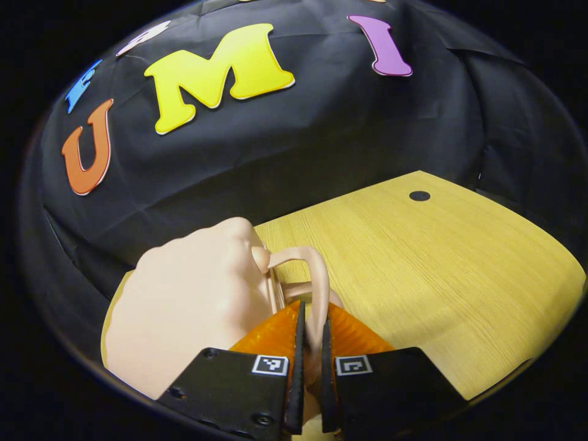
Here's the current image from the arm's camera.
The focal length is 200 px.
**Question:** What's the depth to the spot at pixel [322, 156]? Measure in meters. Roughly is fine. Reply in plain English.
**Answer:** The range from the camera to the spot at pixel [322, 156] is 0.41 meters.

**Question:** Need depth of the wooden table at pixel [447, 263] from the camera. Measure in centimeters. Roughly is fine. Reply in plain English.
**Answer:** Seen from the camera, the wooden table at pixel [447, 263] lies at a depth of 23 centimeters.

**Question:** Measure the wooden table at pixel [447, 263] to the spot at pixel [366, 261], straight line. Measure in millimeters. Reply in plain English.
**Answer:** Measured in 3D, the distance from the wooden table at pixel [447, 263] to the spot at pixel [366, 261] is 142 millimeters.

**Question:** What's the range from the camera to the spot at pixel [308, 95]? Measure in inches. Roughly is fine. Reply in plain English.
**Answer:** The spot at pixel [308, 95] lies at roughly 13 inches from the camera.

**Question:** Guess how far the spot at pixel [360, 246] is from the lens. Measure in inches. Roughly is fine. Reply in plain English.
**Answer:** The estimated depth of the spot at pixel [360, 246] from the camera is 14 inches.

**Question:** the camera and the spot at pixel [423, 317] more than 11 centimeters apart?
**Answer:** Yes

